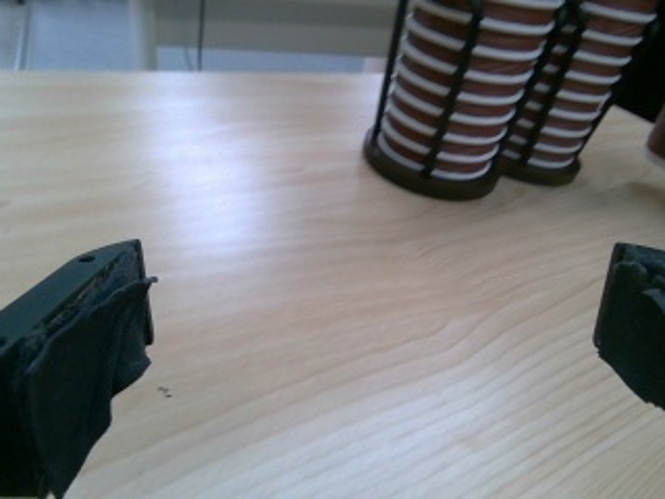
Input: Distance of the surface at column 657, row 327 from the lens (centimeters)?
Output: About 7.7 centimeters.
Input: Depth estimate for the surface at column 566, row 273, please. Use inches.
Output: About 11.0 inches.
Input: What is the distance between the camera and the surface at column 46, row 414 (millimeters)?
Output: About 61 millimeters.
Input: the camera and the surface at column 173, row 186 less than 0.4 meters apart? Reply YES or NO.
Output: YES.
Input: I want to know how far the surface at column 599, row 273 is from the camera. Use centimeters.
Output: About 28.4 centimeters.
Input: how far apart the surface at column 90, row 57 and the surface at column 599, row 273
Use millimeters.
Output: About 2343 millimeters.
